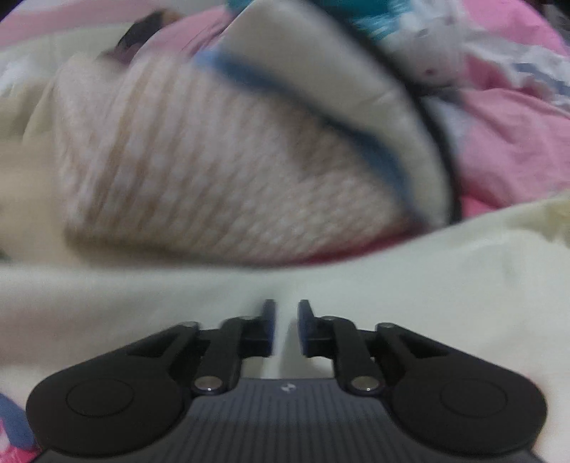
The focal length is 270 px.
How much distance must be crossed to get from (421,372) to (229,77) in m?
0.18

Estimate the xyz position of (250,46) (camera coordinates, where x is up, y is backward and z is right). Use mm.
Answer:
(131, -138, -22)

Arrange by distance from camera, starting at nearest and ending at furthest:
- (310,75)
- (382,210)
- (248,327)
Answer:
(248,327) → (310,75) → (382,210)

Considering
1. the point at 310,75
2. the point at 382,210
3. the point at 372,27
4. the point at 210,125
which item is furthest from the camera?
the point at 372,27

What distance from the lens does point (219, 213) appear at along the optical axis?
0.15 m

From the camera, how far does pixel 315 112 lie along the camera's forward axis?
178mm

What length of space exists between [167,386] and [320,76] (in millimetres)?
181

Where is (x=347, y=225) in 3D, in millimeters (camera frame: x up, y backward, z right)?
(17, -198, 47)

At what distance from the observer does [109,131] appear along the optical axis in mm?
99

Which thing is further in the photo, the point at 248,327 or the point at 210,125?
the point at 210,125

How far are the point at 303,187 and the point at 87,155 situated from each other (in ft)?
0.44

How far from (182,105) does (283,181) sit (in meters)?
0.08

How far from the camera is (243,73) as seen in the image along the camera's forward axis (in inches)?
6.04

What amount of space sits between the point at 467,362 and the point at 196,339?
91mm

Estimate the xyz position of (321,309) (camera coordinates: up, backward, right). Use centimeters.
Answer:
(-4.1, -17.7, 2.4)

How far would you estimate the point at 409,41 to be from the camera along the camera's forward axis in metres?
0.33

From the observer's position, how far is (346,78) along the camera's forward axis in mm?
145

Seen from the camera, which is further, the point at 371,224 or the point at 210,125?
the point at 371,224

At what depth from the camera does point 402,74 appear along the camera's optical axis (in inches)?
5.77

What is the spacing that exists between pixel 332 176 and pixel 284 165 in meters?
0.04

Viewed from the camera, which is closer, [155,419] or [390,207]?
[155,419]

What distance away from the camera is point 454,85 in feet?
1.19

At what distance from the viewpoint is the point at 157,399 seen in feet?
0.17
